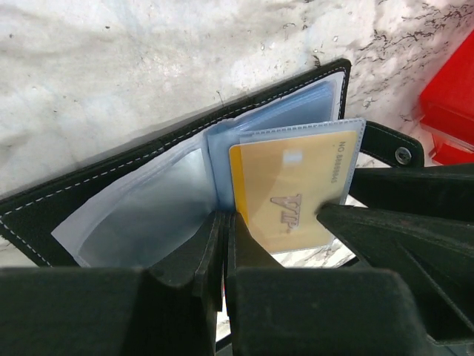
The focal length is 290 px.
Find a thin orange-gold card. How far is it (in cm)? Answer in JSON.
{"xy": [284, 178], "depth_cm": 13.3}
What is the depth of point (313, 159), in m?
0.127
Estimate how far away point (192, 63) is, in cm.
10.1
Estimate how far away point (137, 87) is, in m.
0.095
